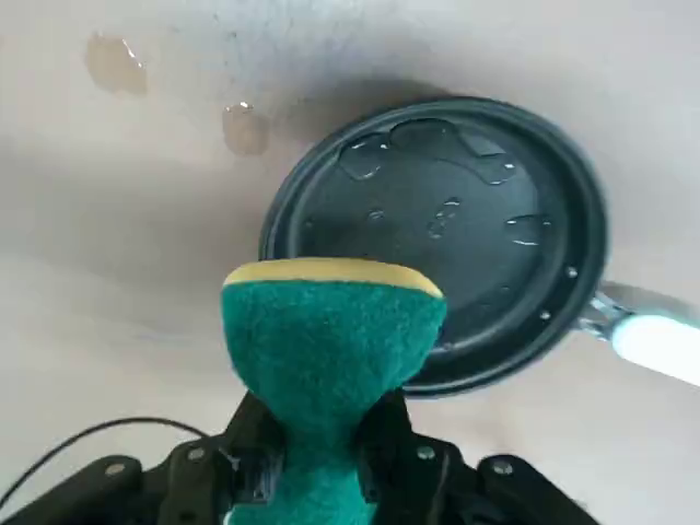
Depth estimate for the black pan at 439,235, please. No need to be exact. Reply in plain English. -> From where the picture was taken, the black pan at 439,235 is about 0.22 meters away.
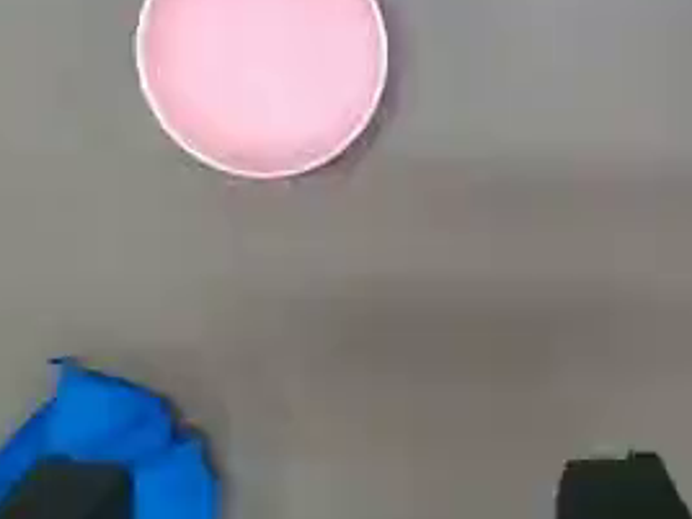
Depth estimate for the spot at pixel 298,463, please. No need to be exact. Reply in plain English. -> From where the picture was taken, the spot at pixel 298,463 is about 0.65 meters away.
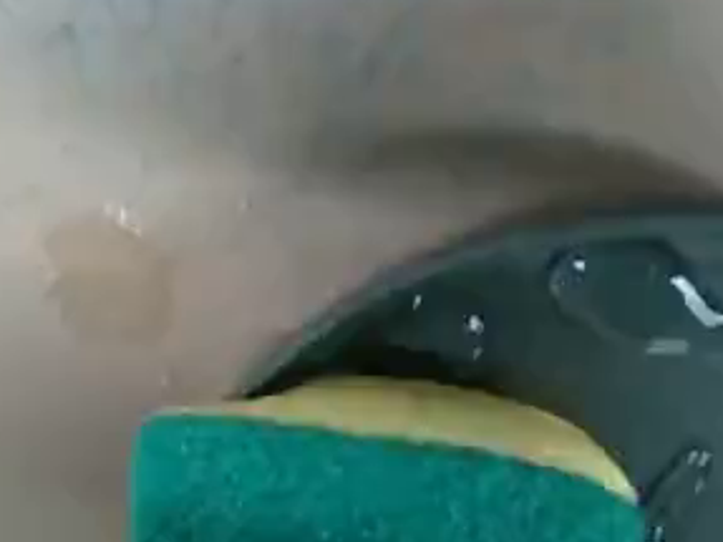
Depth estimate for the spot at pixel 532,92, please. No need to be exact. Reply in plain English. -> From where the picture was taken, the spot at pixel 532,92 is about 0.15 meters away.
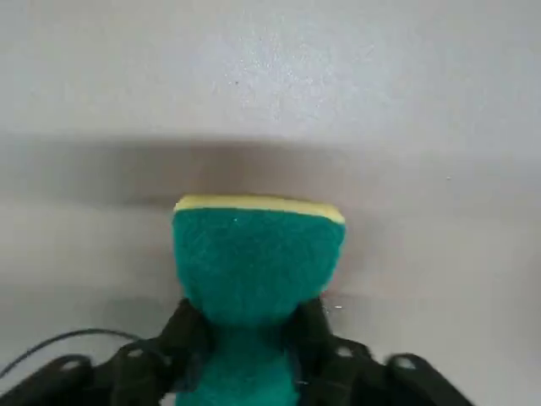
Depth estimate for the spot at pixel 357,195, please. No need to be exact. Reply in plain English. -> From where the picture was taken, the spot at pixel 357,195 is about 0.16 meters away.
